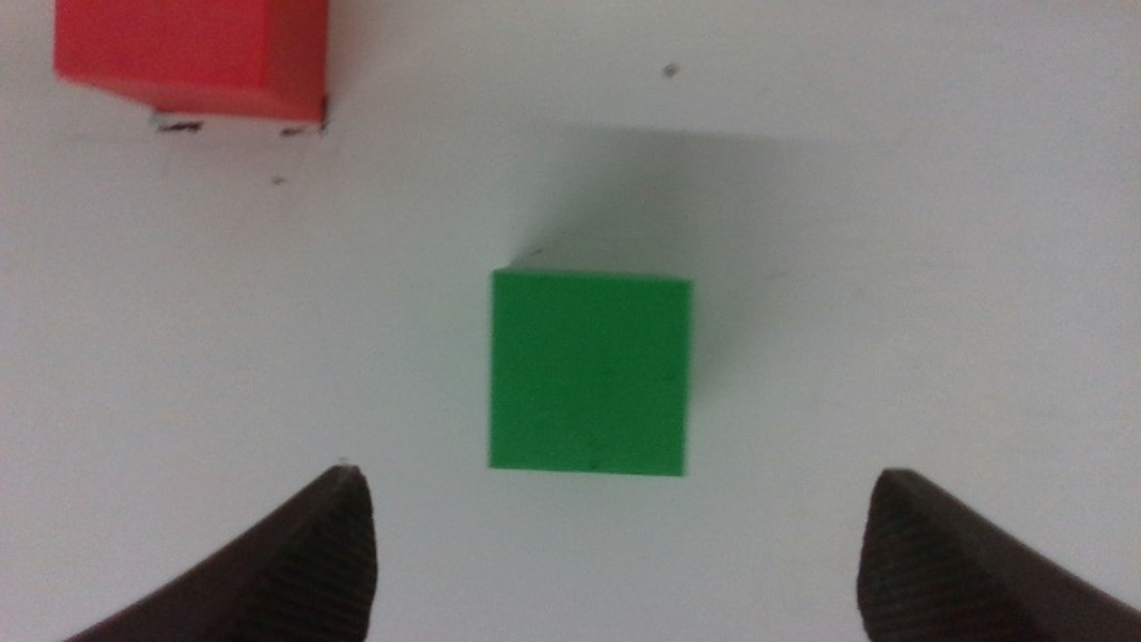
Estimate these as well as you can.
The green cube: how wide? 47mm
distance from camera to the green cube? 191mm
